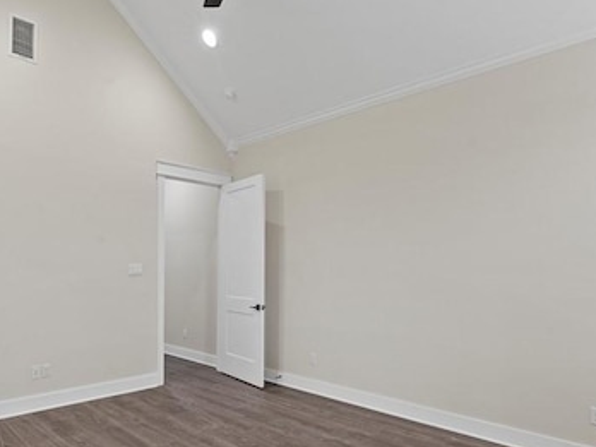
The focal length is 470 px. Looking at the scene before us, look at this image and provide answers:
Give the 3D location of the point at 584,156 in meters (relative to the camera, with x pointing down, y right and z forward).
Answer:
(-0.42, 1.87, 3.44)

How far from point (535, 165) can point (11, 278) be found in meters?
4.20

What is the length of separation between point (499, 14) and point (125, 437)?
4010mm

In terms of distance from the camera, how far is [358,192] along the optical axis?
15.1 ft

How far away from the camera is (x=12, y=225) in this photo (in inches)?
147

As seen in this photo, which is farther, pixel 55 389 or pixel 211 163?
pixel 211 163

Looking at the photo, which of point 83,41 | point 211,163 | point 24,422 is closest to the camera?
point 24,422

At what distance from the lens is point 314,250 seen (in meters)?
4.89

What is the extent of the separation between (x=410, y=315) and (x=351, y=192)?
4.22 ft

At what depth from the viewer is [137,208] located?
468cm

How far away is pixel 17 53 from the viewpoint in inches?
156

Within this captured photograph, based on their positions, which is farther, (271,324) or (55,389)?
(271,324)

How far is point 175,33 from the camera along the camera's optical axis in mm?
4771

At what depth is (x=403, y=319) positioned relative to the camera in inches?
164

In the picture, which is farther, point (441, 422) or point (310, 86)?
point (310, 86)

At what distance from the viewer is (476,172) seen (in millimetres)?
3904

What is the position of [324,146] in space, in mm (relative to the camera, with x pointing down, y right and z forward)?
(-757, 235, 4910)

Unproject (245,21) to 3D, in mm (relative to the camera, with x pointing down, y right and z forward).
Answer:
(-1790, -500, 4360)

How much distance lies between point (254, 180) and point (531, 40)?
2667 mm

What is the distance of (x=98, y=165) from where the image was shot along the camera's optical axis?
4411mm

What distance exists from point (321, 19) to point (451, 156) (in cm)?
154

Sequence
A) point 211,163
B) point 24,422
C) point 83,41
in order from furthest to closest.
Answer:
point 211,163, point 83,41, point 24,422

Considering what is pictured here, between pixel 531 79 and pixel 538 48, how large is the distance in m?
0.20
